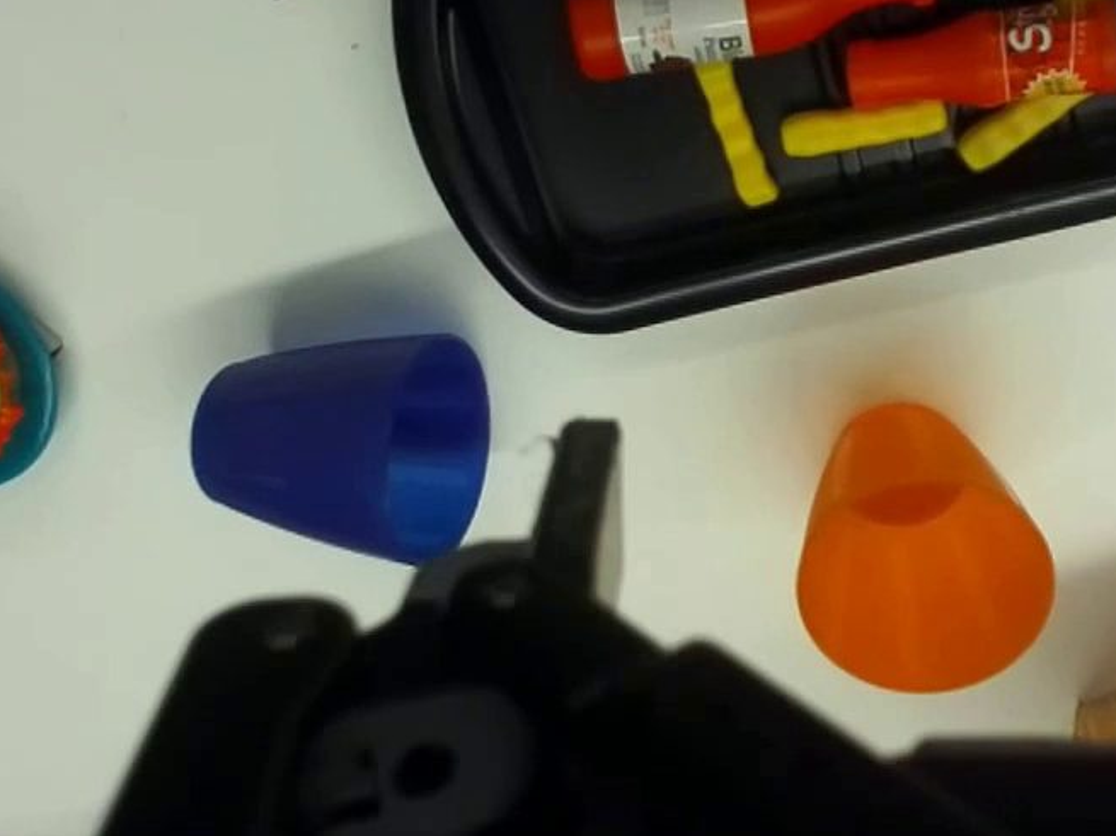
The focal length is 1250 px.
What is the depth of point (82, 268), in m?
0.442
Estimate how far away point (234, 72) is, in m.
0.413
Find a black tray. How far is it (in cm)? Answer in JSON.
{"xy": [573, 160], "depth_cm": 41.5}
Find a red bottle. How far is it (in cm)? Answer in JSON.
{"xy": [685, 12], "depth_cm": 37.5}
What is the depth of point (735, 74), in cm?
40.0
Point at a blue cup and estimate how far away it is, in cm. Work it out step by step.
Position in the image: (338, 429)
Edge pixels: (191, 450), (488, 450)
Apparent size = 488 - 191 = 297 px
Real size ≈ 9.8 cm
Distance from the camera = focal length * real size / apparent size = 1250 * 9.8 / 297 = 41.2 cm
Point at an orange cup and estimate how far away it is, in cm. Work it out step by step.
Position in the image: (929, 561)
Edge pixels: (829, 458), (994, 672)
Apparent size = sqrt((994 - 829)^2 + (672 - 458)^2) = 270 px
Real size ≈ 8.7 cm
Distance from the camera = focal length * real size / apparent size = 1250 * 8.7 / 270 = 40.3 cm
